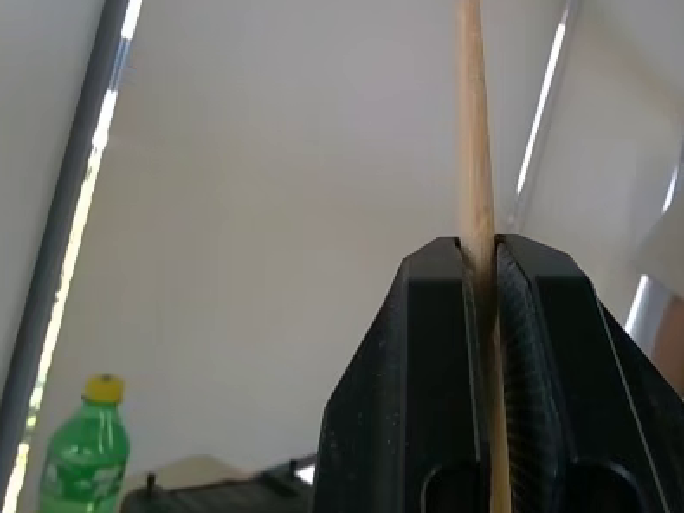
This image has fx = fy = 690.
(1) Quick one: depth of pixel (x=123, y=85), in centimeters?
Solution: Approximately 94.5 cm
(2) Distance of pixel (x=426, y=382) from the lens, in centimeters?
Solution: Approximately 6.5 cm
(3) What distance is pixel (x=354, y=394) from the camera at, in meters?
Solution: Approximately 0.069 m
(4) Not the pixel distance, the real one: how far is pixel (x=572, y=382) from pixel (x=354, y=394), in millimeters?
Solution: Approximately 21 mm
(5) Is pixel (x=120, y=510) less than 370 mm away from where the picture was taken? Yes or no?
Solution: No
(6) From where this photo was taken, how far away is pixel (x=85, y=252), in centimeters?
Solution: Approximately 98.1 cm
